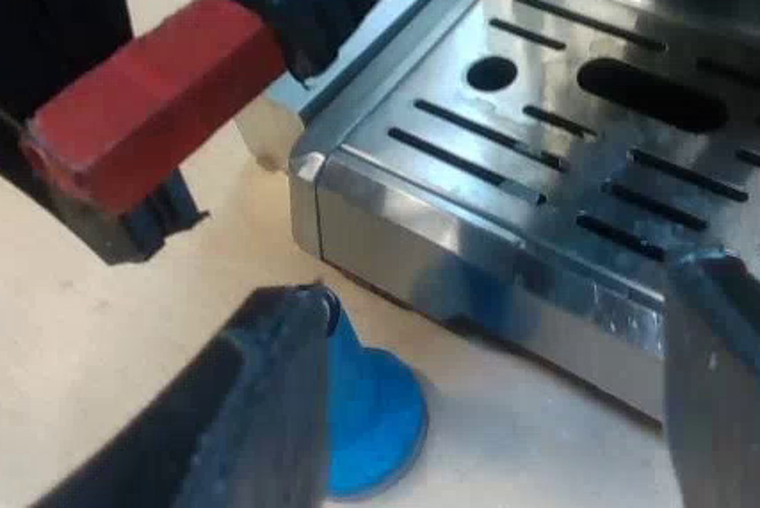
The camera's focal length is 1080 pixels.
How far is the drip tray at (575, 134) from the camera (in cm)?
37.5
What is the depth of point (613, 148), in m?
0.362
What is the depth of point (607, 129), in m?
0.368
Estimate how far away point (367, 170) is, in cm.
37.5
